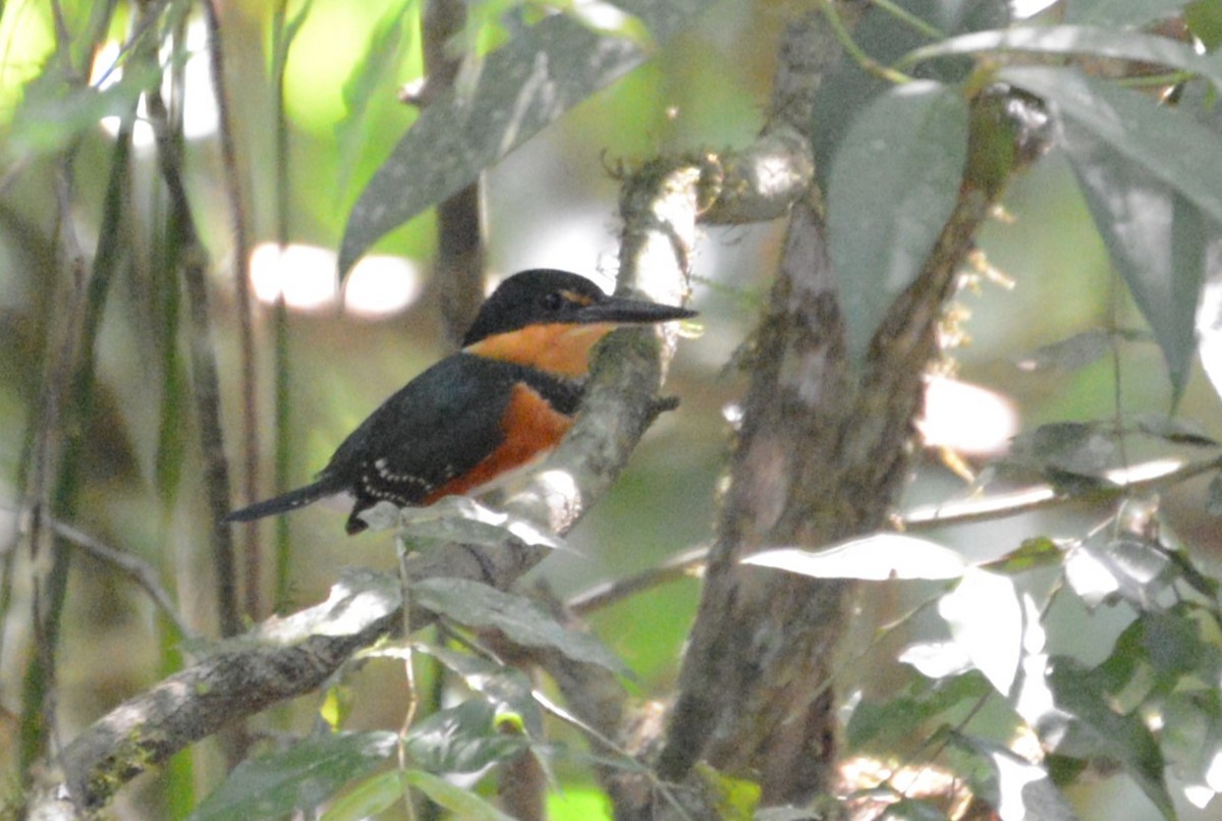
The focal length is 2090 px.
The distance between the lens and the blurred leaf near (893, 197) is 18 inches.
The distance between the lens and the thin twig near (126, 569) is 28 inches.
